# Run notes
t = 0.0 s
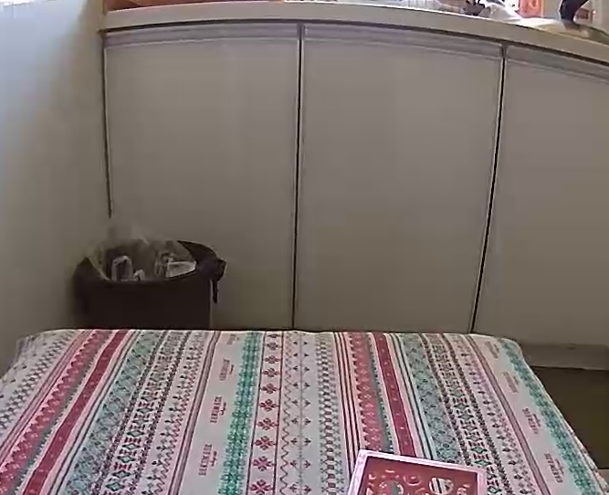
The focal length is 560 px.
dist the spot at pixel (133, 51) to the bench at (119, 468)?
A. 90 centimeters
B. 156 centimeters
A
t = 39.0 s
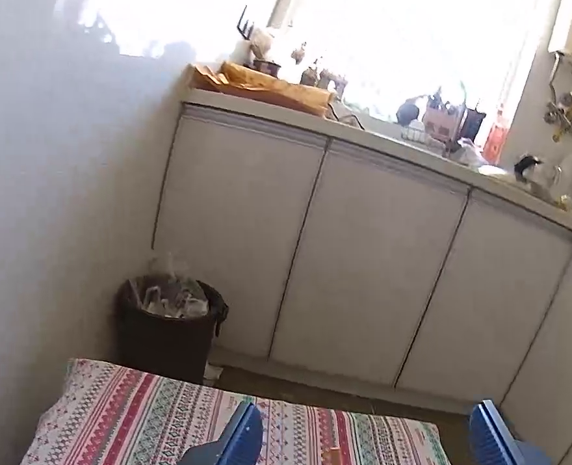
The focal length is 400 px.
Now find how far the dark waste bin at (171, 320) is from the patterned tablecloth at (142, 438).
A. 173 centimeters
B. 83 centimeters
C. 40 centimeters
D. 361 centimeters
C
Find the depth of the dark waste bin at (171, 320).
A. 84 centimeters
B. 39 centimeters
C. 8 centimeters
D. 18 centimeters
A
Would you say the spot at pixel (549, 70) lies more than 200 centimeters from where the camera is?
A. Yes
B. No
B
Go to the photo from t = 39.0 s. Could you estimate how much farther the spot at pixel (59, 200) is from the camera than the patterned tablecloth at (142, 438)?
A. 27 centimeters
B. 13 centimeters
B
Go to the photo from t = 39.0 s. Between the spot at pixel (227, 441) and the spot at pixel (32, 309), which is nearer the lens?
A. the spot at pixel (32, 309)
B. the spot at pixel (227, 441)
B
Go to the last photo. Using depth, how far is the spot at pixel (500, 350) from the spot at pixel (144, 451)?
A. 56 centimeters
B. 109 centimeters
B
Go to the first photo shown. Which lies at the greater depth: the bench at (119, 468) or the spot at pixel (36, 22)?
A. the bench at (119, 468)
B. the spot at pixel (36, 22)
B
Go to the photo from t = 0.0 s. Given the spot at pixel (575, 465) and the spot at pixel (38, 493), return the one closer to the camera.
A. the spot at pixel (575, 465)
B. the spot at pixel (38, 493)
B
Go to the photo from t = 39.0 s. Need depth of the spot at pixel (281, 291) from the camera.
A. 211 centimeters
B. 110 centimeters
B
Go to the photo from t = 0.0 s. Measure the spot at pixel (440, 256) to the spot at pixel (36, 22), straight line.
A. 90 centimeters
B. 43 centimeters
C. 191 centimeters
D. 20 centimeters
A
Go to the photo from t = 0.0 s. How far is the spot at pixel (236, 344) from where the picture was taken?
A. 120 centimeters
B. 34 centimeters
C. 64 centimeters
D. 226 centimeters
C
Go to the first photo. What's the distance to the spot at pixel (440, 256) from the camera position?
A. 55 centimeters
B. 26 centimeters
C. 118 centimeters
C
